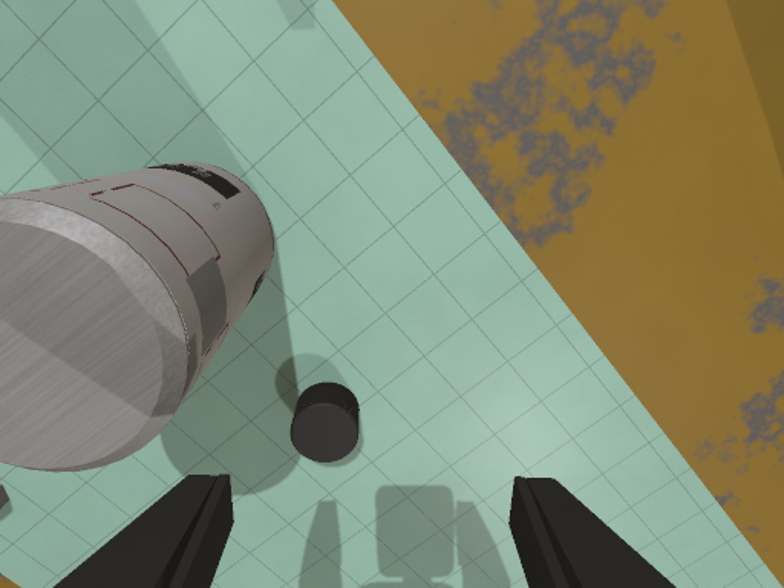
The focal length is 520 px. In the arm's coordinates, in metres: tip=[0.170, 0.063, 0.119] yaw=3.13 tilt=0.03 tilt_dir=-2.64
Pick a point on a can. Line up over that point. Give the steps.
Can: at (118, 305)
Spot straight below the gripper: (370, 295)
Offset right in the picture ≈ -0.053 m
Offset up in the picture ≈ 0.036 m
Picture right, in the arm's axes = (cos(yaw), sin(yaw)) = (cos(3.13), sin(3.13)) = (-1.000, 0.012)
Picture up, in the arm's axes = (-sin(yaw), cos(yaw)) = (-0.012, -1.000)
Move = offset right * picture right + offset up * picture up = -0.053 * (-1.000, 0.012) + 0.036 * (-0.012, -1.000) = (0.053, -0.037) m
New position = tip + move = (0.170, 0.063) + (0.053, -0.037) = (0.223, 0.026) m
Length of the move = sqrt(0.053^2 + (-0.037)^2) = 0.065 m
Lined up to begin with (within 0.02 m)? 0.065 >= 0.02, so no
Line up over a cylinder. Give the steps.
Cylinder: at (325, 423)
Spot straight below the gripper: (370, 295)
Offset right in the picture ≈ -0.019 m
Offset up in the picture ≈ -0.054 m
Picture right, in the arm's axes = (cos(yaw), sin(yaw)) = (cos(3.13), sin(3.13)) = (-1.000, 0.012)
Picture up, in the arm's axes = (-sin(yaw), cos(yaw)) = (-0.012, -1.000)
Move = offset right * picture right + offset up * picture up = -0.019 * (-1.000, 0.012) + (-0.054) * (-0.012, -1.000) = (0.020, 0.054) m
New position = tip + move = (0.170, 0.063) + (0.020, 0.054) = (0.190, 0.117) m
Length of the move = sqrt(0.020^2 + 0.054^2) = 0.058 m
Lined up to begin with (within 0.02 m)? 0.058 >= 0.02, so no
